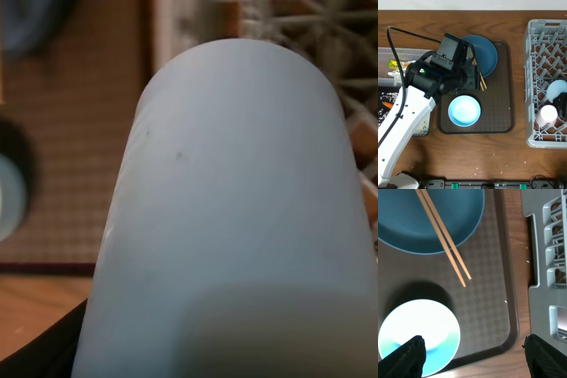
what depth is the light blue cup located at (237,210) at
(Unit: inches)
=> Around 2.7 inches.
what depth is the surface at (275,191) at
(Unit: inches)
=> Around 2.8 inches.
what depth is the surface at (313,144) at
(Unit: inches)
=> Around 3.2 inches.
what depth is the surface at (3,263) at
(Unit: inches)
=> Around 15.2 inches.
